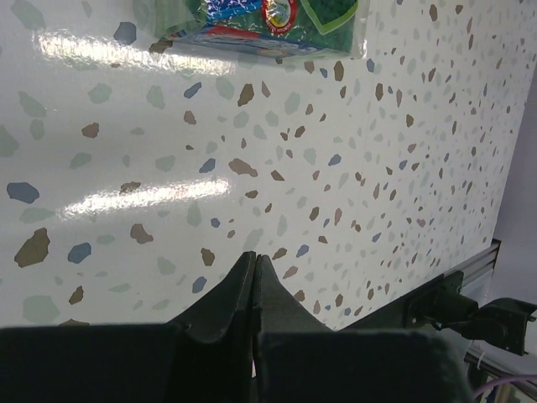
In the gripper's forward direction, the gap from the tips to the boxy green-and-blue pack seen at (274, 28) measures 124 millimeters.
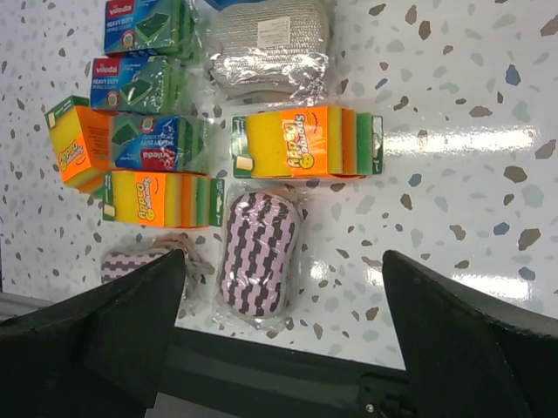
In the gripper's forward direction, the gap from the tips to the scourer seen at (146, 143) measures 273 millimeters.
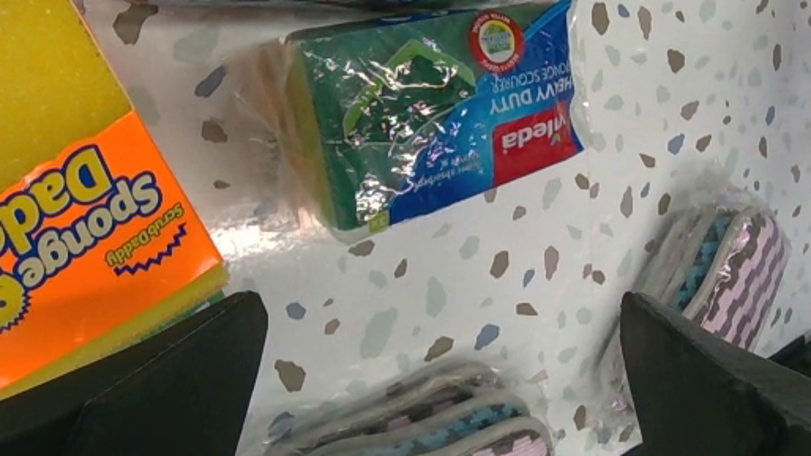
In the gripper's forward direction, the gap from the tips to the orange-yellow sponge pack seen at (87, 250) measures 22 millimeters.
